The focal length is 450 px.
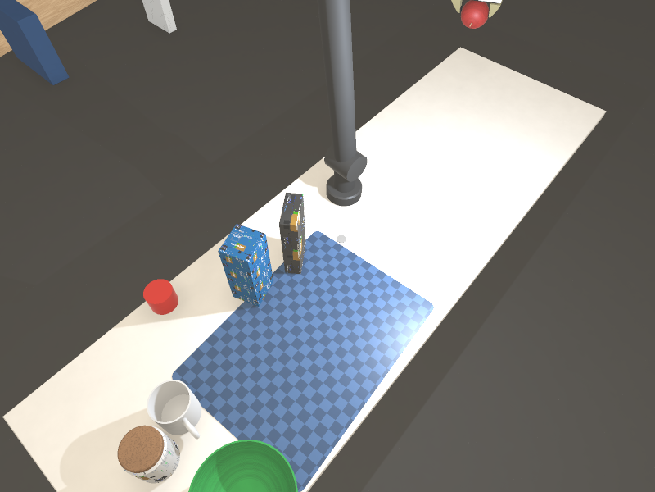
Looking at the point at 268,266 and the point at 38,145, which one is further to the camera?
the point at 38,145

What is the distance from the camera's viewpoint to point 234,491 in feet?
2.704

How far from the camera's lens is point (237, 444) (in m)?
0.818

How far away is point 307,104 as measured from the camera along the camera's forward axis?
267.3 cm

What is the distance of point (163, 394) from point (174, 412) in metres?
0.052

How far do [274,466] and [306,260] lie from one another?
0.470 metres

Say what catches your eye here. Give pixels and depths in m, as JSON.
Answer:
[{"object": "mug", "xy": [173, 406], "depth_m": 0.910}, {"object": "box", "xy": [246, 264], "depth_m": 0.896}, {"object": "jar", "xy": [148, 454], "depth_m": 0.759}]

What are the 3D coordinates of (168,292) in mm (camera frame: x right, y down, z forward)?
(-354, 103, 1005)

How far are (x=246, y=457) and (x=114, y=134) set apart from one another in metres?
2.212

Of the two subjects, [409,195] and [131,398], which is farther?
[409,195]

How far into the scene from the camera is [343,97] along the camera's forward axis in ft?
3.052

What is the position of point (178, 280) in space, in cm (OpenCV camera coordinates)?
(-35.6, 8.1, 108.4)

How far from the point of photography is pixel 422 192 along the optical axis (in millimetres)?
1252

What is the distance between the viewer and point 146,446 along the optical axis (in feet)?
2.513

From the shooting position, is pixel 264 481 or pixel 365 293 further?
pixel 365 293

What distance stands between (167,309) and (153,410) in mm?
237

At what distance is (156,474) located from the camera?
30.90 inches

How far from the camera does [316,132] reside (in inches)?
99.80
